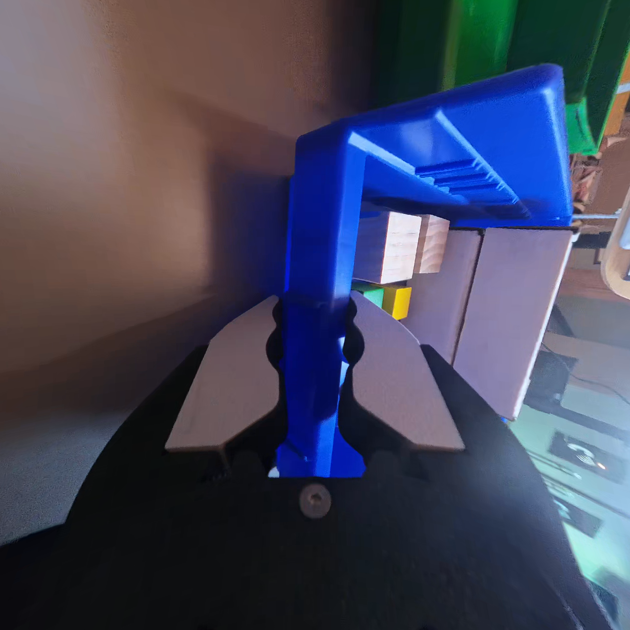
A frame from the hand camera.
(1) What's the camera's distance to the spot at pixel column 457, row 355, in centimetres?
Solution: about 22.7 centimetres
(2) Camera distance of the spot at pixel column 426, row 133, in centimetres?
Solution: about 8.6 centimetres
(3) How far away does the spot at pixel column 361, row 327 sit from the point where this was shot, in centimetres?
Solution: about 10.1 centimetres
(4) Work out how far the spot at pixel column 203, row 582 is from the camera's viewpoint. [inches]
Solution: about 1.6 inches
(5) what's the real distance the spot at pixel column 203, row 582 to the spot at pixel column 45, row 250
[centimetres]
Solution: about 9.9 centimetres
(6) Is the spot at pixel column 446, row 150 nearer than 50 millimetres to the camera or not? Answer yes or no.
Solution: no
